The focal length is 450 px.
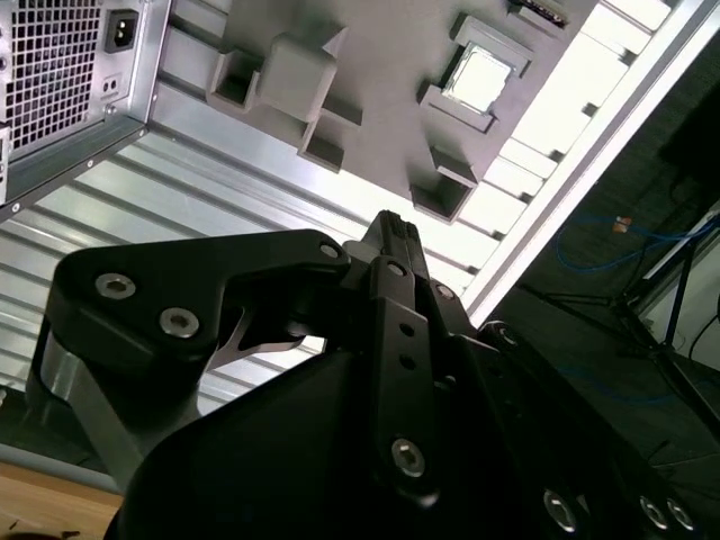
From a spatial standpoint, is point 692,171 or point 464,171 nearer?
point 464,171

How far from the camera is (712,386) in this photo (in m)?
1.446

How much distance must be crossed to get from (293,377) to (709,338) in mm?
1661

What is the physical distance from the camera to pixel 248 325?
10.5cm

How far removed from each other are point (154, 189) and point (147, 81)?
0.298ft

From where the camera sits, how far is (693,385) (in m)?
1.009

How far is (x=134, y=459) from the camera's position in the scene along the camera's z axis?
0.217 ft

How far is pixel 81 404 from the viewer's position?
0.076 metres

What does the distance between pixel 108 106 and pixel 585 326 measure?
1.526 metres

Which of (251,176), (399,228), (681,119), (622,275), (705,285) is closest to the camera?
(399,228)

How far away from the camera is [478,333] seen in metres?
0.122

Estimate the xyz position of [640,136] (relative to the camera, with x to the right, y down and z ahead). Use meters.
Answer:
(0.746, -0.347, 1.168)

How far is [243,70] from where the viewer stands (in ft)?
1.018

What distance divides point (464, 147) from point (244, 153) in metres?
0.174

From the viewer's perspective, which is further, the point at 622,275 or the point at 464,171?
the point at 622,275

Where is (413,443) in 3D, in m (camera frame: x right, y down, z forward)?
(0.008, 0.027, 0.067)

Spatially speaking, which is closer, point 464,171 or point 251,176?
point 464,171

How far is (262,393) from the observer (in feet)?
0.240

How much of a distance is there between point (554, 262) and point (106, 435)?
4.782 feet

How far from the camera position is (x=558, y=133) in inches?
13.39

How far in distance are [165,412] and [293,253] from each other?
1.87 inches

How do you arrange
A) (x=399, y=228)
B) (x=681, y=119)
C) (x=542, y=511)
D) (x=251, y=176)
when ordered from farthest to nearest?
(x=681, y=119), (x=251, y=176), (x=399, y=228), (x=542, y=511)

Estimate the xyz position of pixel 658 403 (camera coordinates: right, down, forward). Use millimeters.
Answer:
(1135, 516, 1669)
